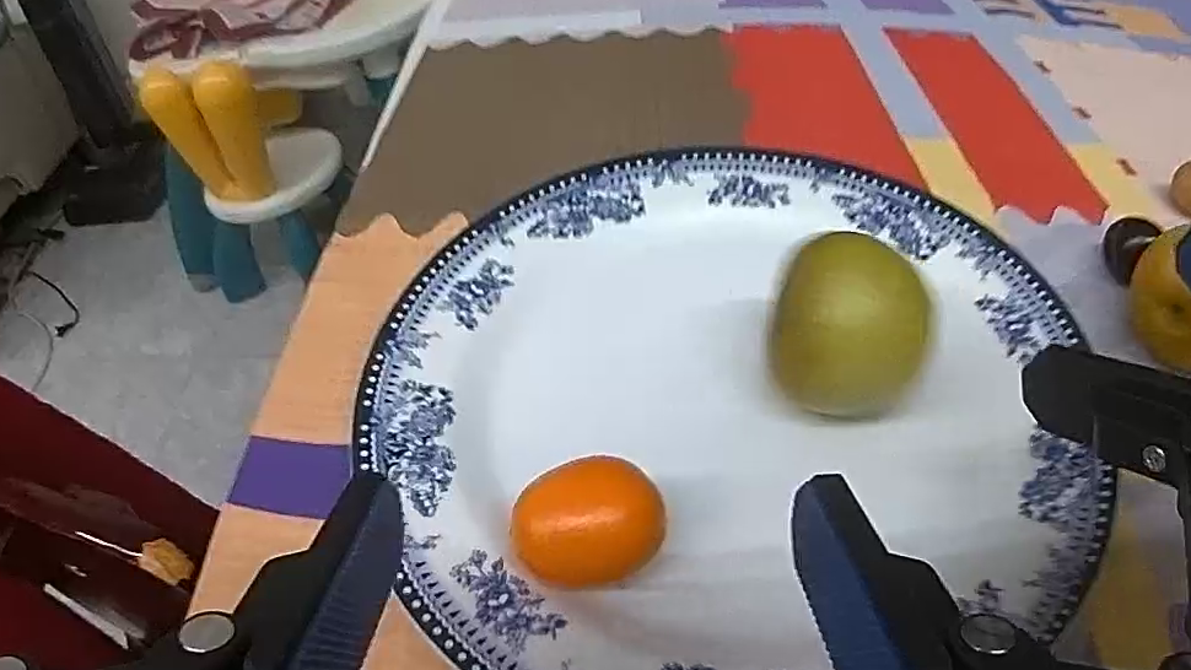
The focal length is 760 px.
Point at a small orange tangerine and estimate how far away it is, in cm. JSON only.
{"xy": [591, 519], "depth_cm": 15.5}
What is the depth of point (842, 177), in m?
0.266
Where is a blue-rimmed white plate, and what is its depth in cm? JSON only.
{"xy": [693, 247], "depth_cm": 25.3}
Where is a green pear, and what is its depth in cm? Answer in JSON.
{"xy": [849, 341], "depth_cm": 18.0}
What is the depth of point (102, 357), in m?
1.241
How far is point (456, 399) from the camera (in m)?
0.208
